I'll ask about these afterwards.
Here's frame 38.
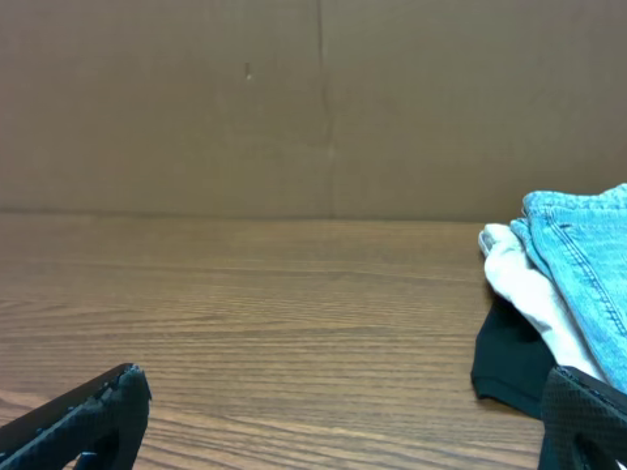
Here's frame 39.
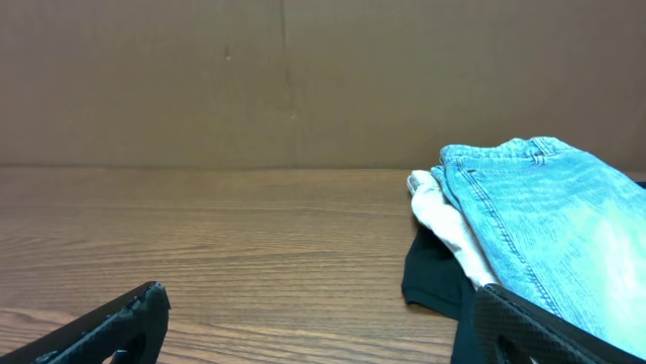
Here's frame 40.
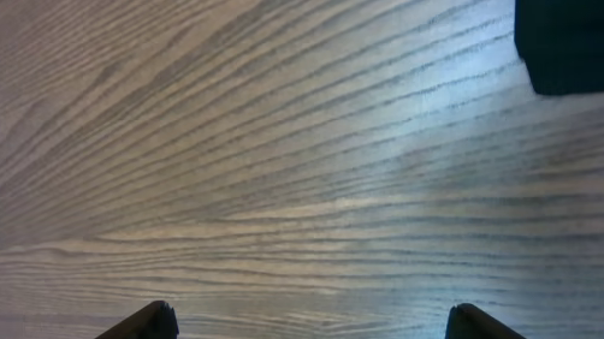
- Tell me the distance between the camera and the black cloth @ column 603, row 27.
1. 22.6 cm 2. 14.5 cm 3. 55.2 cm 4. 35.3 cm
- 2.
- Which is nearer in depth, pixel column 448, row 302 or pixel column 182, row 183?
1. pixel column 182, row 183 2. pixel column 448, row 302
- 2.
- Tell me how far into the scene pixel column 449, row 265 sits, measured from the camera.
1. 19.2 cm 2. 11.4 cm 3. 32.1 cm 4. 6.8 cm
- 1.
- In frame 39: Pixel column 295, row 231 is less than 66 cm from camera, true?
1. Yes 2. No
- 1.
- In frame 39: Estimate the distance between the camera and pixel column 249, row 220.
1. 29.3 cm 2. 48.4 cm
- 2.
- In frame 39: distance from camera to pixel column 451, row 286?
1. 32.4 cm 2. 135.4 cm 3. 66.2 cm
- 1.
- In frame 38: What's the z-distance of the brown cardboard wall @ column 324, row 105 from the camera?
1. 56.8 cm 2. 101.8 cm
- 1.
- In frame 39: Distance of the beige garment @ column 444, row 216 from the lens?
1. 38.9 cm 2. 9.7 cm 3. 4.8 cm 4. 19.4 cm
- 1.
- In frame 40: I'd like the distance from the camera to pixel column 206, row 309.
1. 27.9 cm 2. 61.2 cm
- 1.
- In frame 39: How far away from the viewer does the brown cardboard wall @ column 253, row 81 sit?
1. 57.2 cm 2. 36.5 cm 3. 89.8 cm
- 1.
